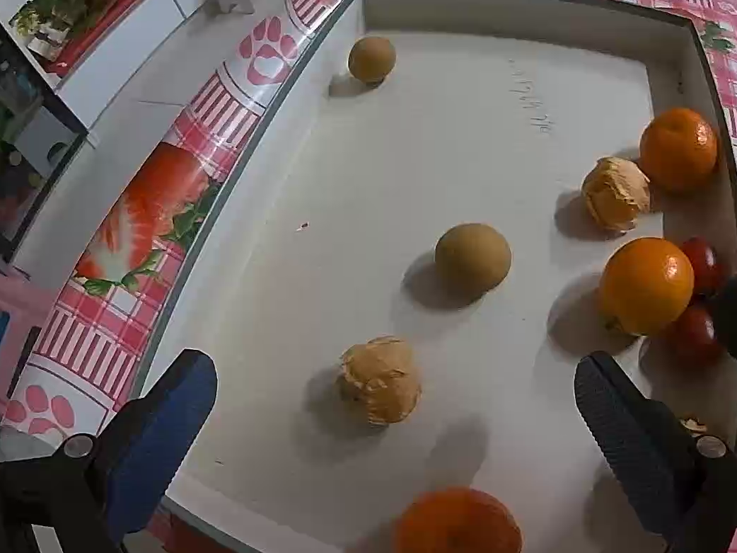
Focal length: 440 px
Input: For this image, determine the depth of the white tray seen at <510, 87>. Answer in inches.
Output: 8.7 inches
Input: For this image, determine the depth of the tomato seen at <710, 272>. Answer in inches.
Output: 5.2 inches
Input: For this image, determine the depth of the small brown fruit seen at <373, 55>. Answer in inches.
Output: 8.7 inches
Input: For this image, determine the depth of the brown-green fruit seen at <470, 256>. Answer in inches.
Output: 6.0 inches
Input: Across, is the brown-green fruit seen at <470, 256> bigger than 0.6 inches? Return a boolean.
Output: True
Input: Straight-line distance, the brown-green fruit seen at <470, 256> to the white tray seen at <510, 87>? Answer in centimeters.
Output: 11.4 centimeters
